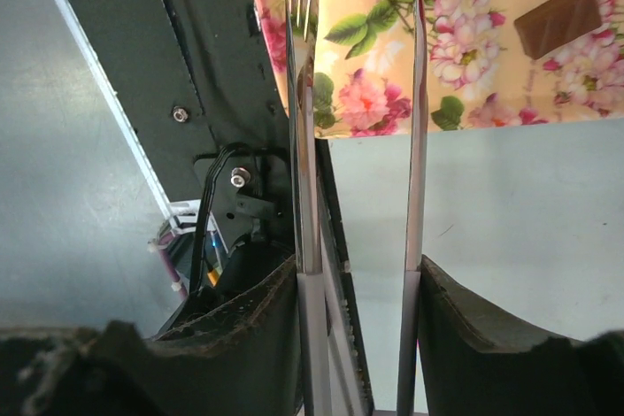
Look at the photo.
For the brown bar at (561, 19) to line up with the gripper, a person would need to move it in this view to the left.
Decreasing the gripper's distance from the floral tray at (613, 73) requires a lateral move to the right.
